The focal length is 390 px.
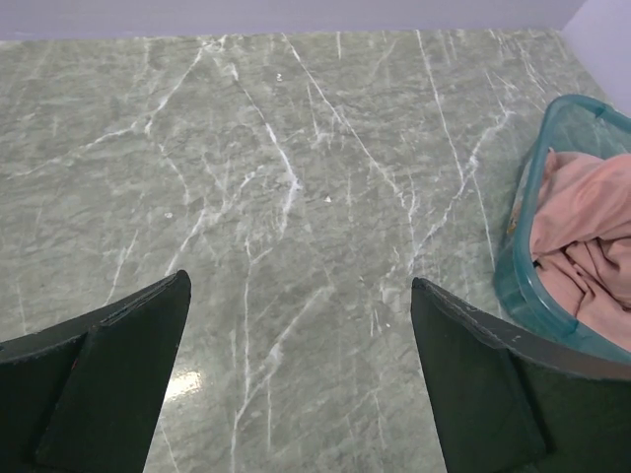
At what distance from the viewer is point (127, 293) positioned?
0.359 meters

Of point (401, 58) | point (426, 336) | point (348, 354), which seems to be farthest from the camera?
point (401, 58)

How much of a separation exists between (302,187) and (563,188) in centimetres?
30.0

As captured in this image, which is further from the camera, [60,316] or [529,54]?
[529,54]

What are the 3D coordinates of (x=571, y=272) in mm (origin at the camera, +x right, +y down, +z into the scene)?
(304, 40, 451)

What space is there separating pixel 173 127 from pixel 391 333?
0.340 meters

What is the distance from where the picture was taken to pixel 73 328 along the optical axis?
91mm

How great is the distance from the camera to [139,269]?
37.1 centimetres

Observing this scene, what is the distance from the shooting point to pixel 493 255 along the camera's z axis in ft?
1.554

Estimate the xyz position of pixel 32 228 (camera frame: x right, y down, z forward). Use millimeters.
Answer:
(-270, -10, 365)

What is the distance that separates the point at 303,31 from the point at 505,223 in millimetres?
404

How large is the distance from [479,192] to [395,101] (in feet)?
0.583

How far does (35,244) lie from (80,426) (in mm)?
351

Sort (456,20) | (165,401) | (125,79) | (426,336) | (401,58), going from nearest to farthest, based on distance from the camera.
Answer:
(426,336) → (165,401) → (125,79) → (401,58) → (456,20)

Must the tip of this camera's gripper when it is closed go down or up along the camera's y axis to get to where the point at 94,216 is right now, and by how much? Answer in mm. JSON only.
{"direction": "up", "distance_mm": 40}

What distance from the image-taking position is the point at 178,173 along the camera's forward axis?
0.426 m

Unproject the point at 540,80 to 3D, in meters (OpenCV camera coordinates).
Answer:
(0.396, -0.278, 0.667)

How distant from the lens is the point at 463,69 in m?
0.629

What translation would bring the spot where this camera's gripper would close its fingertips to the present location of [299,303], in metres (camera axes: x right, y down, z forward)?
(-0.009, 0.047, 0.243)

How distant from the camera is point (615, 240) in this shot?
43.1cm

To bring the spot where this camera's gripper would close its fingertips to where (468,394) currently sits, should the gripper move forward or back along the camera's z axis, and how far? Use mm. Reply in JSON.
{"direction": "back", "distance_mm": 57}

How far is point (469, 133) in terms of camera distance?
56.3 centimetres

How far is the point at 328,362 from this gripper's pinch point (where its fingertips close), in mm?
246

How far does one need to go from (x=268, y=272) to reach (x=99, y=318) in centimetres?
30.2

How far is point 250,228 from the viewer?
1.367 ft

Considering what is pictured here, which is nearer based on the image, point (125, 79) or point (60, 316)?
point (60, 316)

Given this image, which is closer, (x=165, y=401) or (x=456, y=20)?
(x=165, y=401)
